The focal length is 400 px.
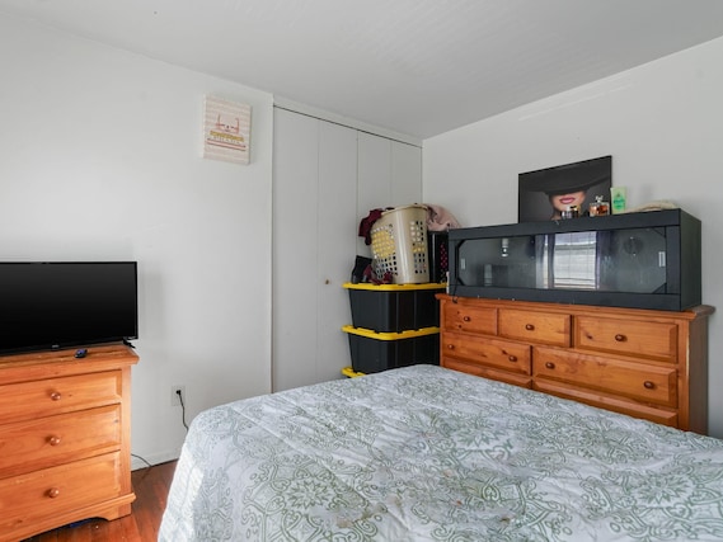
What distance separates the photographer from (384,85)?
271 centimetres

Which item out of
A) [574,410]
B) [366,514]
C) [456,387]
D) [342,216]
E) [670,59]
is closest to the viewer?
[366,514]

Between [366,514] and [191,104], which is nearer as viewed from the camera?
[366,514]

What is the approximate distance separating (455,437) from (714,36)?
2557 millimetres

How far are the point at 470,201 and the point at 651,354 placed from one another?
1844mm

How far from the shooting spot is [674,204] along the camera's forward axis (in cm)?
213

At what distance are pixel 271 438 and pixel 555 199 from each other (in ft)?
8.37

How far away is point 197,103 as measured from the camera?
253 centimetres

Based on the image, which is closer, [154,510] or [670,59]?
[154,510]

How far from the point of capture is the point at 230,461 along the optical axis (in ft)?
3.67

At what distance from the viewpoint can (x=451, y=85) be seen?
2714 millimetres

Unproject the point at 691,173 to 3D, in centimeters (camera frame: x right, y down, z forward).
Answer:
(187, -55, 227)

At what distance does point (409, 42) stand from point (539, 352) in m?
1.92

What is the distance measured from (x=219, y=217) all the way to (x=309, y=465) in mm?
1985

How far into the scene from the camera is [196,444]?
1.31 m

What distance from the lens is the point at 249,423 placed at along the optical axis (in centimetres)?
134

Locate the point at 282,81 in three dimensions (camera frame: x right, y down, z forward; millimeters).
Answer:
(-532, -1276, 2670)

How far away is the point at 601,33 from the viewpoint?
2109mm

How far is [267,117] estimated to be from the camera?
2842 millimetres

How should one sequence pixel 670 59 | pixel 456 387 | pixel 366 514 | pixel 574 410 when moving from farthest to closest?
pixel 670 59 > pixel 456 387 > pixel 574 410 > pixel 366 514

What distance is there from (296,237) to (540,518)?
250 centimetres

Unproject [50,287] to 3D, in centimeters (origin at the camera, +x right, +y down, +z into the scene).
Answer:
(-154, 8, 194)
